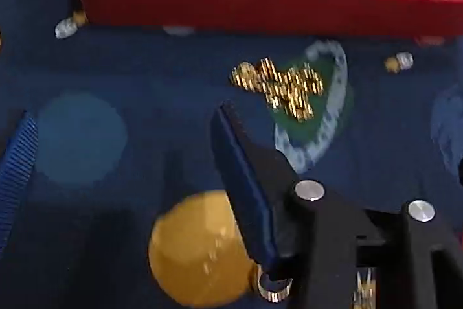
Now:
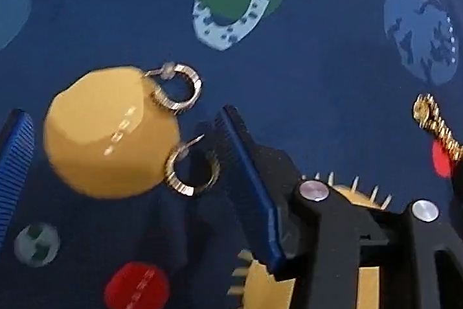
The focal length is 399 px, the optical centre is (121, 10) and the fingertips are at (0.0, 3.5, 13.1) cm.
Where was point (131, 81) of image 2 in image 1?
[222, 205]
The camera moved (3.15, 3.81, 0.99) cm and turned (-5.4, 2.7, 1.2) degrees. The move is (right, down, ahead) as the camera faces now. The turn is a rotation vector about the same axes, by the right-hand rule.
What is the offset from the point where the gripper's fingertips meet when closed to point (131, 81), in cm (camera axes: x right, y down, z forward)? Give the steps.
Match in image 1: (222, 205)
Lens distortion: too large to triangulate
Estimated depth ≈ 14.1 cm
Right of the camera = (x - centre x) × depth / focal length = (131 - 121) × 14.1 / 399 = 0.4 cm
Down from the camera = (y - centre y) × depth / focal length = (81 - 10) × 14.1 / 399 = 2.5 cm
Offset = (right, down, depth) - fingertips = (0.4, 2.5, 14.1) - (0.0, 3.5, 13.1) = (0.4, -1.0, 1.0) cm
Between the fingers? maybe
